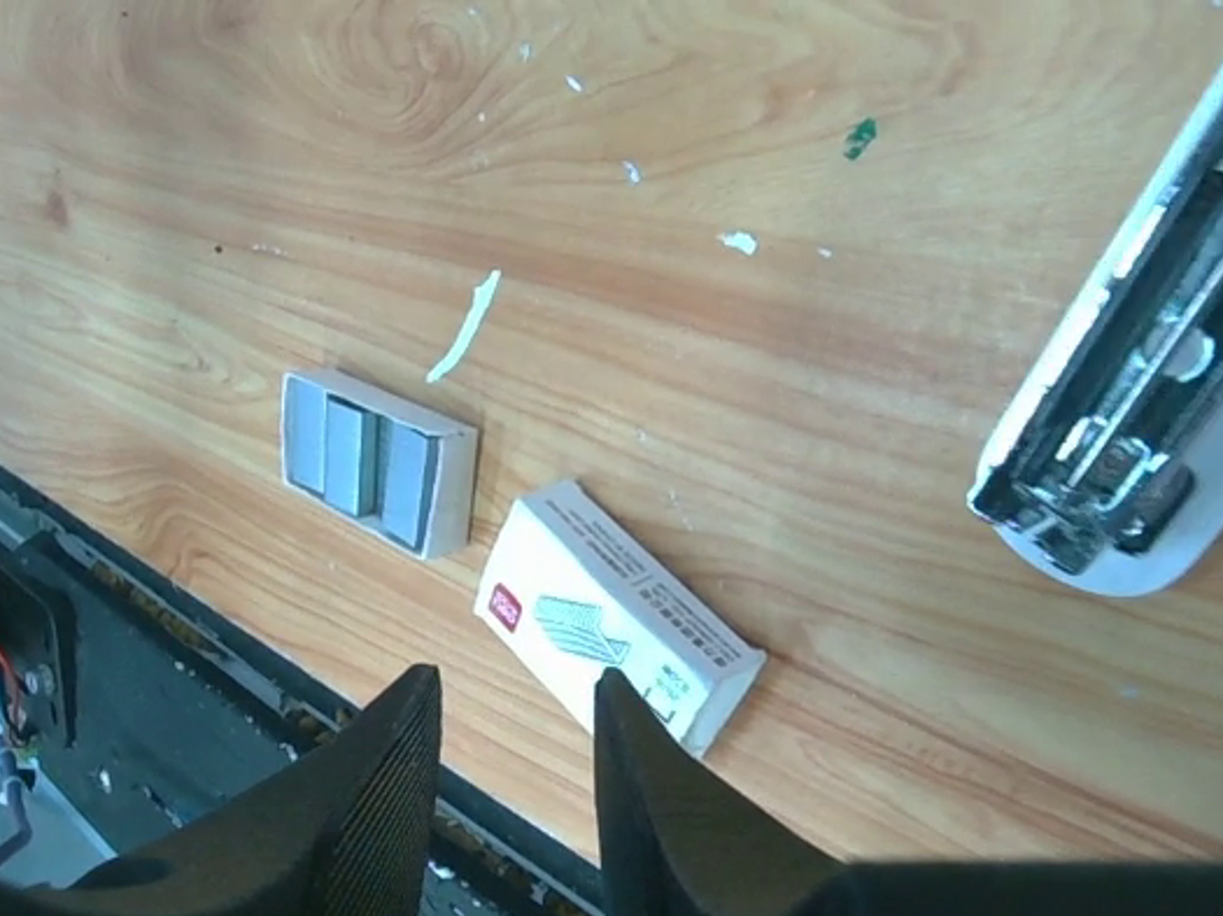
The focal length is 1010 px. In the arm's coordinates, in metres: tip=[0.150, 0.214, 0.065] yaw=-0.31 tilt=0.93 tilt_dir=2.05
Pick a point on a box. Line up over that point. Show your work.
Box: at (581, 600)
Spot straight below the gripper: (683, 620)
Gap right in the picture: about -0.019 m
Gap up in the picture: about 0.000 m
Picture right, in the arm's axes = (cos(yaw), sin(yaw)) = (cos(-0.31), sin(-0.31)) = (0.952, -0.305)
Picture up, in the arm's axes = (-sin(yaw), cos(yaw)) = (0.305, 0.952)
Move = gap right * picture right + gap up * picture up = -0.019 * (0.952, -0.305) + 0.000 * (0.305, 0.952) = (-0.018, 0.006) m
New position = tip + move = (0.150, 0.214) + (-0.018, 0.006) = (0.132, 0.220) m
Distance to move = sqrt((-0.018)^2 + 0.006^2) = 0.019 m
Lined up before the move (within 0.02 m)? 0.019 < 0.02, so yes
